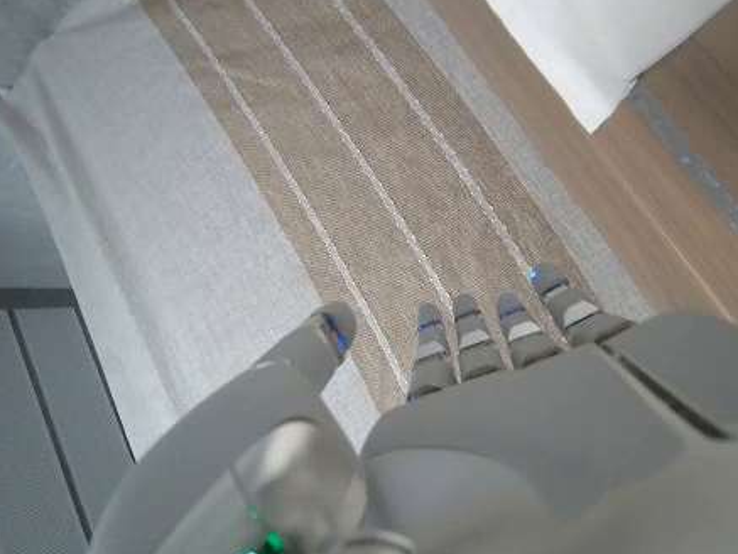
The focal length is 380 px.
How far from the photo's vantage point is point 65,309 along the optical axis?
152.8 cm

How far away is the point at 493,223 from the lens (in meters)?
0.484

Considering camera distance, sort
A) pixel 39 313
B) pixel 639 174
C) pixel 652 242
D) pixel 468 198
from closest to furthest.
pixel 639 174 < pixel 652 242 < pixel 468 198 < pixel 39 313

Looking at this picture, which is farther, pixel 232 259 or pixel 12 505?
pixel 12 505

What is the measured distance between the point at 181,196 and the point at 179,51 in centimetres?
24.9

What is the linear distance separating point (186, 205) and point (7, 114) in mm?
568

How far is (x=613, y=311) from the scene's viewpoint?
1.390 feet

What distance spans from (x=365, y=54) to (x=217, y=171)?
0.308 meters

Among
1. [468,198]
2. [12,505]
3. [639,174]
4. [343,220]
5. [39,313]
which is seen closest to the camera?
[639,174]

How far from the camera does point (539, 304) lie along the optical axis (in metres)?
0.451

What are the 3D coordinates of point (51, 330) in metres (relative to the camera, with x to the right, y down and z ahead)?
(-1.100, 0.173, 1.458)

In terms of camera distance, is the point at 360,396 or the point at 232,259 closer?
the point at 360,396

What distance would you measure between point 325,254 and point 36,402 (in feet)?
4.128

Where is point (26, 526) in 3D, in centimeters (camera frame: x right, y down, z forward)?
(-89.9, 60.9, 110.9)

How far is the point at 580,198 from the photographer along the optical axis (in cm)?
42.3

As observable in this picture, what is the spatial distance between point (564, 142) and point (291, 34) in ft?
1.590

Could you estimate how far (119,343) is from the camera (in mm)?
748

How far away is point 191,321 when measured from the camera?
68.0 centimetres

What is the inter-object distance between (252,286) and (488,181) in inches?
15.64

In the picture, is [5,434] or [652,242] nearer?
[652,242]

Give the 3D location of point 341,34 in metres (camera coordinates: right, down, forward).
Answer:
(-0.038, -0.347, 0.595)

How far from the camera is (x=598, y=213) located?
0.393m

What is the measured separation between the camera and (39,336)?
4.654 ft
